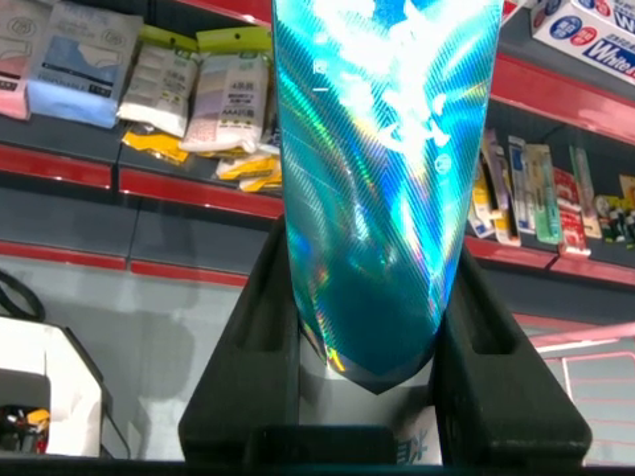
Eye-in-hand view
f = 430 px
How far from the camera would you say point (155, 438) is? Around 1.046 m.
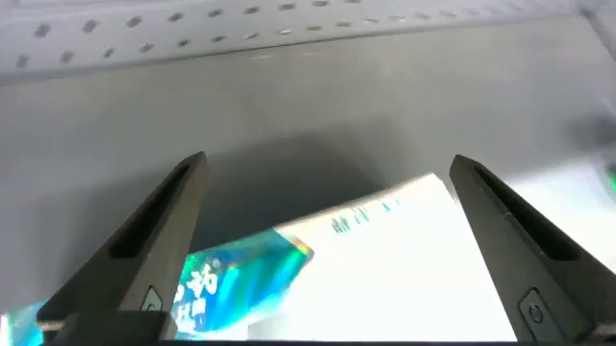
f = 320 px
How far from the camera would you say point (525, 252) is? Around 0.088 m.
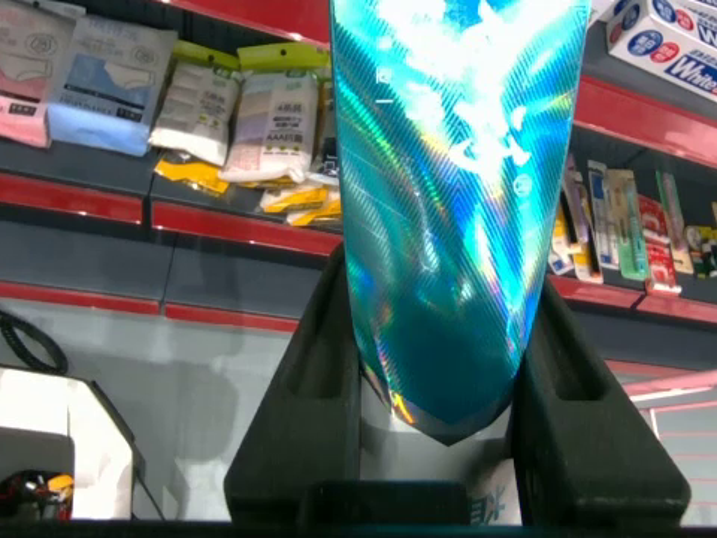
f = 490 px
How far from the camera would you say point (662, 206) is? Around 1.000 m.
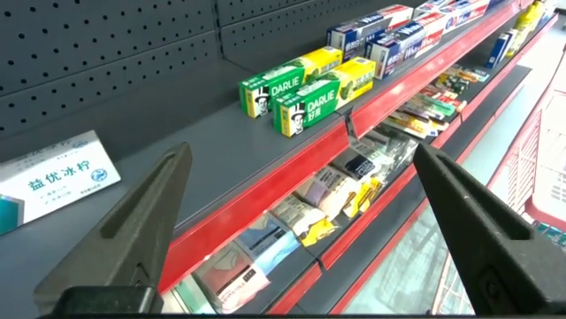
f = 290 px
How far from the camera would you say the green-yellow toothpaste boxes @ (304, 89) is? Around 0.396 m.
